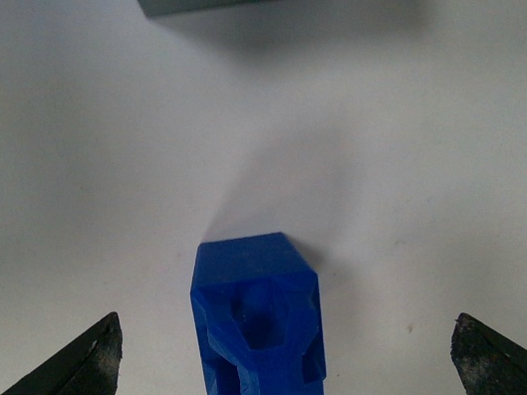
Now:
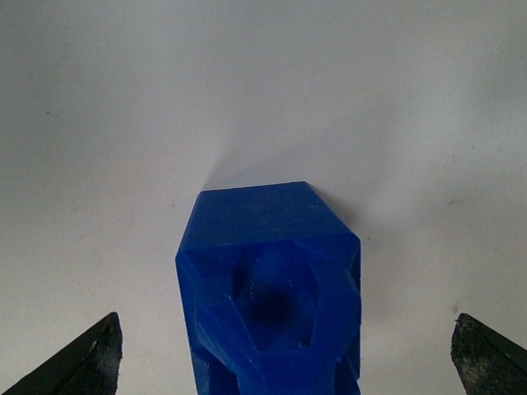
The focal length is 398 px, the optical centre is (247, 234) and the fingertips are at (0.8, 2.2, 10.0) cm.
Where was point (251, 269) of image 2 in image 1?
[243, 299]
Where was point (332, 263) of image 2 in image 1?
[298, 291]
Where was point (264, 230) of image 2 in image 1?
[251, 270]
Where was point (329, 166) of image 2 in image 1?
[299, 220]
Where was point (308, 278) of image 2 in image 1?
[282, 302]
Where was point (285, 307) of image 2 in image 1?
[268, 325]
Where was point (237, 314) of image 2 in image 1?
[236, 326]
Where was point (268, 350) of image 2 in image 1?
[257, 349]
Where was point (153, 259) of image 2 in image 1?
[164, 299]
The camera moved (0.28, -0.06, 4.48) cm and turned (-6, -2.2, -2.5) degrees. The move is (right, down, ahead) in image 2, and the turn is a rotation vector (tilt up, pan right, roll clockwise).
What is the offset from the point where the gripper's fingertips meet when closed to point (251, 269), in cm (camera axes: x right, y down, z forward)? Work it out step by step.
Match in image 1: (243, 299)
Lens distortion: small, but the parallax is too slight for a reliable depth
Depth ~ 9.7 cm
Right of the camera = (x - centre x) * depth / focal length = (251 - 247) * 9.7 / 398 = 0.1 cm
Down from the camera = (y - centre y) * depth / focal length = (269 - 234) * 9.7 / 398 = 0.9 cm
From the fingertips = (right, down, depth) - fingertips = (0.1, 0.9, 9.7) - (0.8, 2.2, 10.0) = (-0.7, -1.3, -0.3) cm
Is that point where the fingertips would close? maybe
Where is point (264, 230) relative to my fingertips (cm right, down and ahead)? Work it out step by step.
Match in image 1: (251, 270)
Lens distortion: small
With the camera's turn undone = (251, 270) rotated by (6, 2.2, 2.5) degrees = (266, 229)
Parallax in x = 266 - 264 = 2 px, too small to triangulate
Depth ~ 10.6 cm
Right of the camera = (x - centre x) * depth / focal length = (264 - 247) * 10.6 / 398 = 0.5 cm
Down from the camera = (y - centre y) * depth / focal length = (230 - 234) * 10.6 / 398 = -0.1 cm
From the fingertips = (right, down, depth) - fingertips = (0.5, -0.1, 10.6) - (0.8, 2.2, 10.0) = (-0.3, -2.3, 0.6) cm
Is that point where the fingertips would close? no
